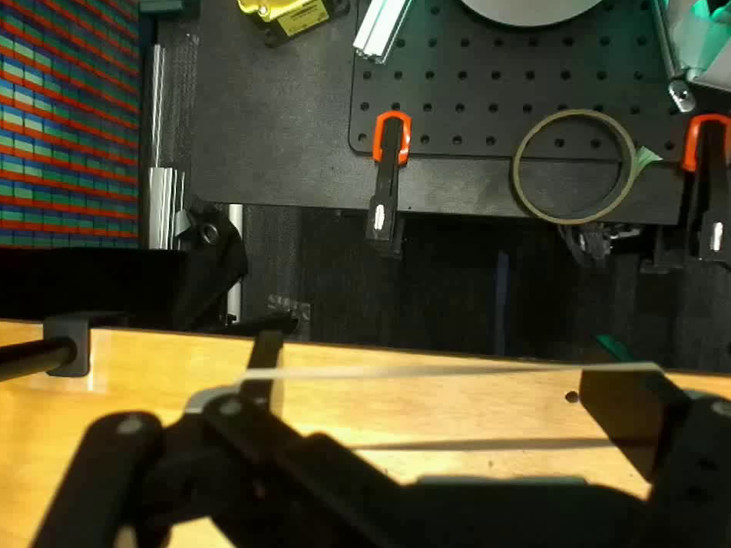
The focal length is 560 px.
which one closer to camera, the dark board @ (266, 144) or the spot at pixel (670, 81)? The spot at pixel (670, 81)
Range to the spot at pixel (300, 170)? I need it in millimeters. 575 millimeters
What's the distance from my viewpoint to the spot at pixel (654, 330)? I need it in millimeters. 1281 millimeters
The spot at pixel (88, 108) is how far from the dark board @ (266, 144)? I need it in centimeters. 83.6 centimeters
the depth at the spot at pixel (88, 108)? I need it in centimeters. 120.7 centimeters
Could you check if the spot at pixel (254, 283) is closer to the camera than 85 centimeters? No
